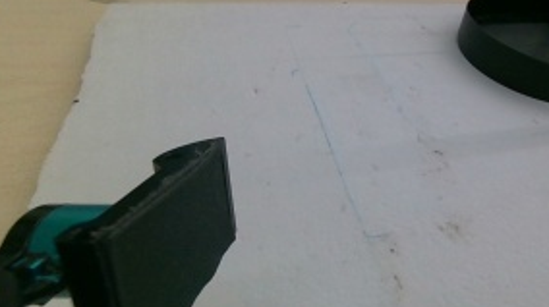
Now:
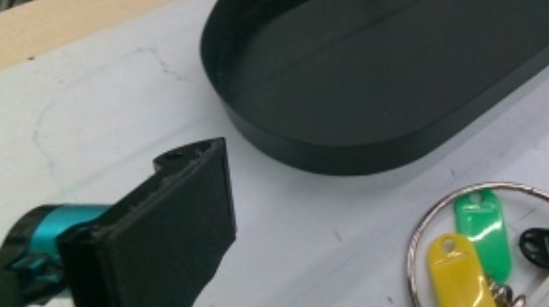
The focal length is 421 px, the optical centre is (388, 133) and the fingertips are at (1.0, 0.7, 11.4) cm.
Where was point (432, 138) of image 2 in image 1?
out of view
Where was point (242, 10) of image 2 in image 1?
[476, 15]
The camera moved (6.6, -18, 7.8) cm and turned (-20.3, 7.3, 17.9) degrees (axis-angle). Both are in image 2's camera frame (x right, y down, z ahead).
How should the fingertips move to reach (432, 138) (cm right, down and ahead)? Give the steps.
Match in image 1: out of view, so can't triangulate
Estimated depth ≈ 20.7 cm
Right of the camera = (x - centre x) * depth / focal length = (432 - 388) * 20.7 / 421 = 2.2 cm
Down from the camera = (y - centre y) * depth / focal length = (138 - 133) * 20.7 / 421 = 0.2 cm
From the fingertips = (right, down, depth) - fingertips = (2.2, 0.2, 20.7) - (1.0, 0.7, 11.4) = (1.2, -0.5, 9.3) cm
Is that point where the fingertips would close? no
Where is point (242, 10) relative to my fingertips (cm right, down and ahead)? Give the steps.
Match in image 1: (476, 15)
Lens distortion: small
Corrected for the turn = (476, 15) rotated by (20.3, -7.3, -17.9) degrees = (359, -185)
Disparity in y = -185 - 10 = -195 px
Pixels from centre = -185 - 133 = -318 px
Depth = (focal length * move down - pixels from centre * move ahead) / disparity = (421 * (-18) - (-318) * 7.8) / (-195) = (-7578 - (-2480.4)) / (-195) = -5097.6 / (-195) = 26.1 cm
Right of the camera = (x - centre x) * depth / focal length = (242 - 388) * 26.1 / 421 = -9.1 cm
Down from the camera = (y - centre y) * depth / focal length = (10 - 133) * 26.1 / 421 = -7.6 cm
From the fingertips = (right, down, depth) - fingertips = (-9.1, -7.6, 26.1) - (1.0, 0.7, 11.4) = (-10.1, -8.3, 14.7) cm
Is that point where the fingertips would close? no
